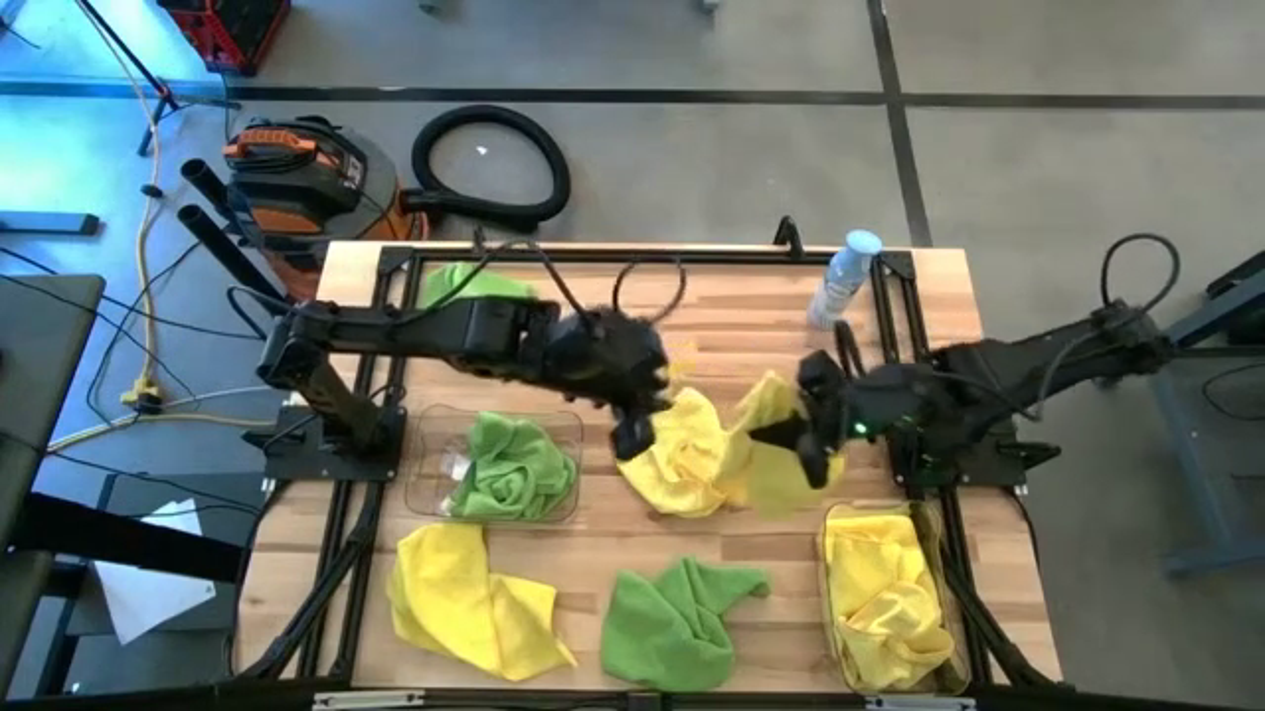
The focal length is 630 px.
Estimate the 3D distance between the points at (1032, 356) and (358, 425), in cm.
85.4
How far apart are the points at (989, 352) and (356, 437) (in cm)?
81.2
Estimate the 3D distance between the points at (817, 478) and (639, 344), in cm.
23.9
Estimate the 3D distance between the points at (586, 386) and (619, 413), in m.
0.055
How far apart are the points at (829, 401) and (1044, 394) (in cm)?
34.5
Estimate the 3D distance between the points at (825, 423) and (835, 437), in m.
0.020
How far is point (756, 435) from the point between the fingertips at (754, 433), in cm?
0.7
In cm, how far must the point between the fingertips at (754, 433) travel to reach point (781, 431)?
4.2
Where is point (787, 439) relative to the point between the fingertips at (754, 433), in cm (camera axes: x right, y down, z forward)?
3.5, 0.4, -2.8
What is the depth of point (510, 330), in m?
0.600
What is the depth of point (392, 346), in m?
0.608
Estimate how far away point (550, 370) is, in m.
0.626
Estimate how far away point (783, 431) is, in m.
0.751
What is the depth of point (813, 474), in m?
0.673
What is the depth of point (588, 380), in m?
0.657
